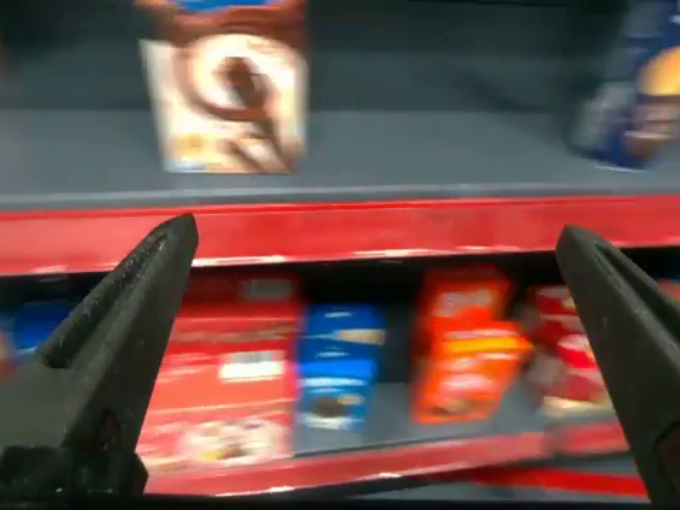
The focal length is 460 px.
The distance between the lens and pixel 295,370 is 54.2cm.
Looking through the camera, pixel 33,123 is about 35.8cm away.
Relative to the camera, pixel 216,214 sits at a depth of 27.8cm.
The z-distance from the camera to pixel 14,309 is 60.2cm.
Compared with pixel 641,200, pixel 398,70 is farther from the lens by 15.7cm.
